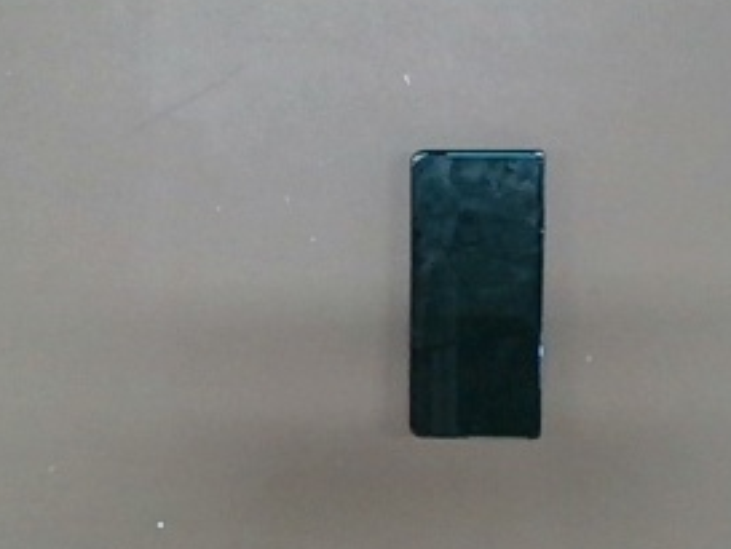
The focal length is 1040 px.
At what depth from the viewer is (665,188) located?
56.2cm

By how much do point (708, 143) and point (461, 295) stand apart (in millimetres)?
155

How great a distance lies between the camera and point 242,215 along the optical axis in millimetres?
566

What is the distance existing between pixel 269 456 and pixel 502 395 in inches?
5.28

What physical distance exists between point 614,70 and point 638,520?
0.249 metres

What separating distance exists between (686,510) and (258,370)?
250mm

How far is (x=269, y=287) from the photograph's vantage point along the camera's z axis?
57.2 cm

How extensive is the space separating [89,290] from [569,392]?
0.271m

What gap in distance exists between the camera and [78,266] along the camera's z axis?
1.871 ft

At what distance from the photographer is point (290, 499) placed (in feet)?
1.931

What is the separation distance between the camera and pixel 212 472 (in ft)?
1.925

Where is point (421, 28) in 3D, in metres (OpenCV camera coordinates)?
(0.030, -0.132, 0.551)

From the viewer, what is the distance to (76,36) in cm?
55.2

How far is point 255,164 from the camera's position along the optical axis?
1.844 feet

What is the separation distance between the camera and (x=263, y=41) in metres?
0.552

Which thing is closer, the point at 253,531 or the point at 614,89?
the point at 614,89

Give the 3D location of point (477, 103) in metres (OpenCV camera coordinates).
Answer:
(0.060, -0.092, 0.557)

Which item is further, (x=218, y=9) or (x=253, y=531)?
(x=253, y=531)

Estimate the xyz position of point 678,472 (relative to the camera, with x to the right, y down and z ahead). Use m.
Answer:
(0.173, 0.109, 0.584)

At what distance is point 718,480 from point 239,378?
27.1cm
